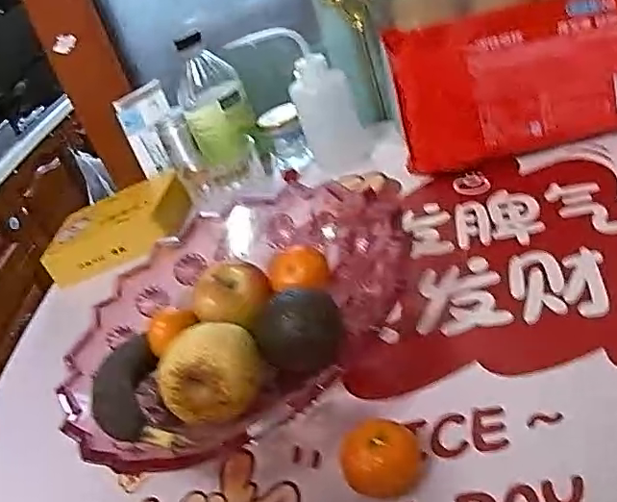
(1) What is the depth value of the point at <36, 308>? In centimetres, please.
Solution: 161.8 cm
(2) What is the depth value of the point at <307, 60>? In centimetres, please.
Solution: 61.0 cm
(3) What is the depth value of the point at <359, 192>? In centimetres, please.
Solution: 45.2 cm
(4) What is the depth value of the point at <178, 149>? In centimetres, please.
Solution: 71.3 cm
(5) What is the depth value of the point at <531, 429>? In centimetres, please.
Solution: 30.7 cm
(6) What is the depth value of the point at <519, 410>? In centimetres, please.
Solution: 32.1 cm
